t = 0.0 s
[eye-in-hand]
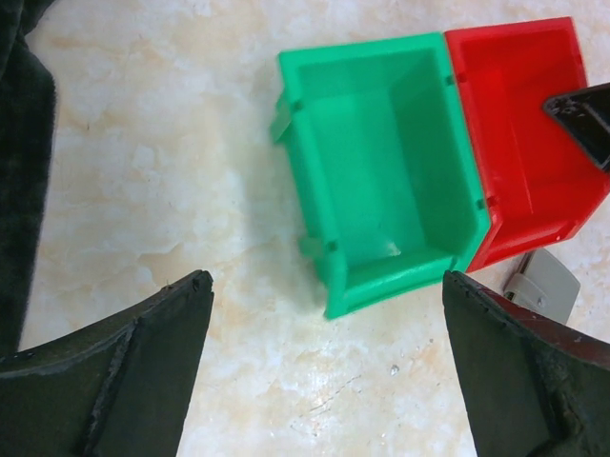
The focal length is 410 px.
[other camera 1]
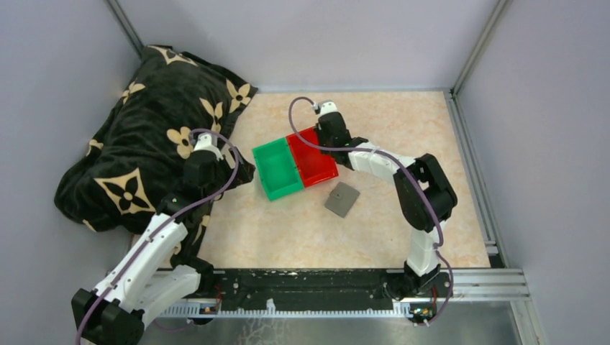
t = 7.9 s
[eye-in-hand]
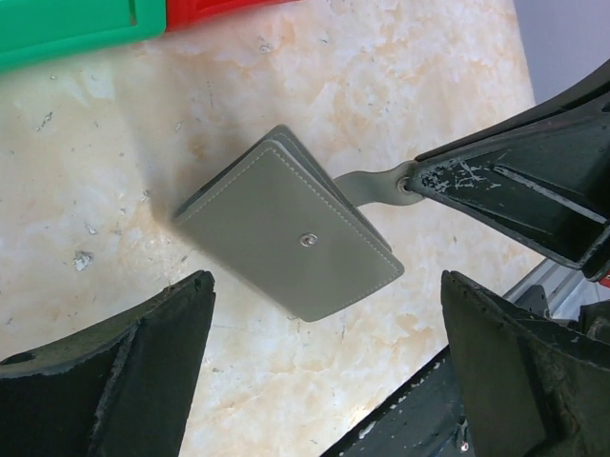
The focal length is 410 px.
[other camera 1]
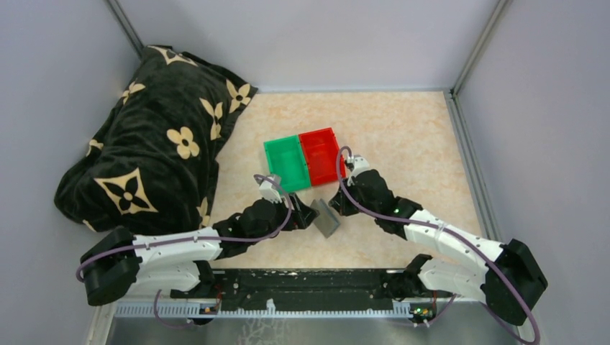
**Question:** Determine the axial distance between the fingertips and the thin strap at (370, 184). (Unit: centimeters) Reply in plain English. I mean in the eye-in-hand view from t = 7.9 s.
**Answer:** 6.2 cm in the pointing direction.

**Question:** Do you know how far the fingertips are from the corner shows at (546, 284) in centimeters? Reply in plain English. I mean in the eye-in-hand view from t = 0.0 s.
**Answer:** approx 33.5 cm

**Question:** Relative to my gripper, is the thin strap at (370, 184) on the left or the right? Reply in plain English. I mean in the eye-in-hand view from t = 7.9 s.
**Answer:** The thin strap at (370, 184)? right.

